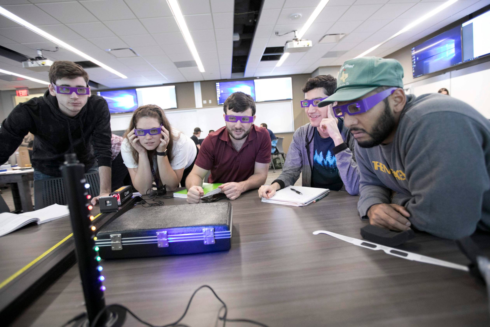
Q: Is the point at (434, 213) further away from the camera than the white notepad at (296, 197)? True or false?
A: False
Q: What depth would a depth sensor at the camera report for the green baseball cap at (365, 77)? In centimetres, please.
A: 78.4
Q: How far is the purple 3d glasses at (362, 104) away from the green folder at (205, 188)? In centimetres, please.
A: 83.7
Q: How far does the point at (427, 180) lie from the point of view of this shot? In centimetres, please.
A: 69.0
